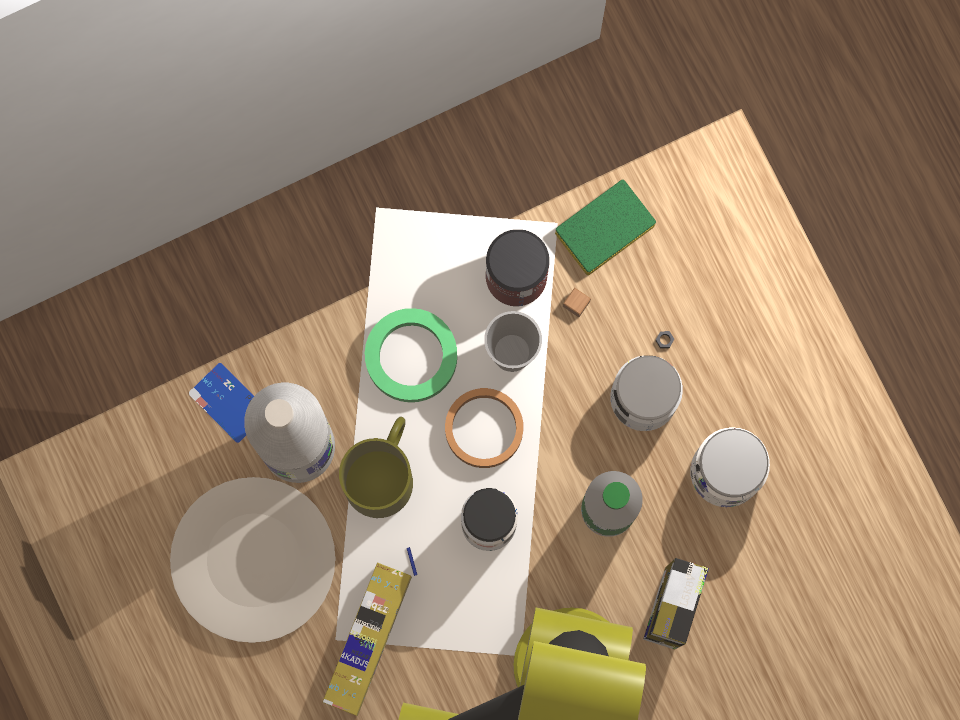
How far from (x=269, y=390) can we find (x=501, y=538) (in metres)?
0.325

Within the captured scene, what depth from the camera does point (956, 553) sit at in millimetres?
3078

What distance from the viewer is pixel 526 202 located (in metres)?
3.920

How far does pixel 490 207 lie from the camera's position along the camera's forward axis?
3.919 meters

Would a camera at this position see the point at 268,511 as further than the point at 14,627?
Yes

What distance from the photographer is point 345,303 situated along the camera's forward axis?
3.121 m

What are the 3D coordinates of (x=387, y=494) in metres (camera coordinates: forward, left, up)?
(3.083, 0.110, -0.160)

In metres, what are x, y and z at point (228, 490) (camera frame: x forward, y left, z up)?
(3.073, 0.298, -0.154)

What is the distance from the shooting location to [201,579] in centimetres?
306.4

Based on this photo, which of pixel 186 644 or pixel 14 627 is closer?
pixel 14 627

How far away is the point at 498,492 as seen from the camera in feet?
9.733

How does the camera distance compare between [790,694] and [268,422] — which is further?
[790,694]

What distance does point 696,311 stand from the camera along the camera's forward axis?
312.1cm

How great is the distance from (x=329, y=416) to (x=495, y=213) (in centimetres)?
88.9

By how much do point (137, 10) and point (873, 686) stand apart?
3.790 feet

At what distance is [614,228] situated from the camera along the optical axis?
10.195 ft

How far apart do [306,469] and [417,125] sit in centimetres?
108.2
